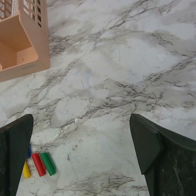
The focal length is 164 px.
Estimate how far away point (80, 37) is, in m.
0.322
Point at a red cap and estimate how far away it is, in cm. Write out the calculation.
Position in the image: (38, 164)
Edges: (34, 153), (43, 175)
Size in pixels = √((43 - 34)² + (175 - 153)²) = 24 px
True size ≈ 4.1 cm
Depth = focal length · true size / size in pixels = 164 · 4.1 / 24 = 28.0 cm
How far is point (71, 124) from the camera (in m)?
0.291
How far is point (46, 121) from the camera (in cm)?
30.7
